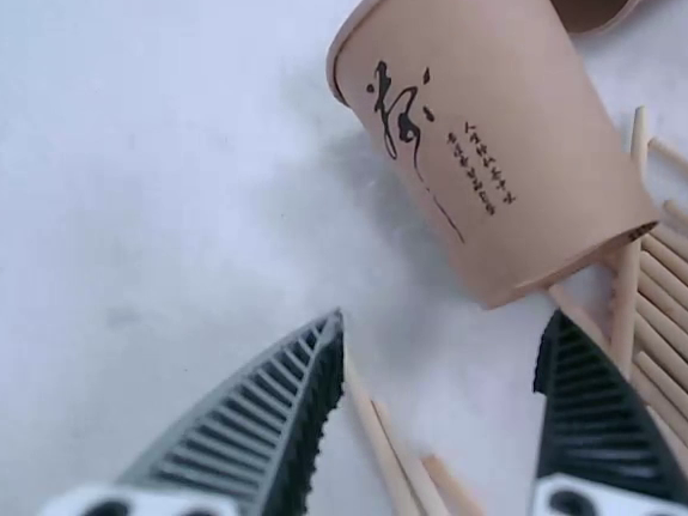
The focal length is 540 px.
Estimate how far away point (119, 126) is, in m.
0.20
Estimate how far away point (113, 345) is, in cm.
16.7
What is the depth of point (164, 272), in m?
0.17
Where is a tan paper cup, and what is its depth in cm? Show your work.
Position in the image: (456, 64)
Edge pixels: (391, 162), (584, 72)
Size in pixels = √((584 − 391)² + (162 − 72)²) = 213 px
True size ≈ 5.2 cm
Depth = focal length × true size ÷ size in pixels = 540 × 5.2 ÷ 213 = 13.2 cm
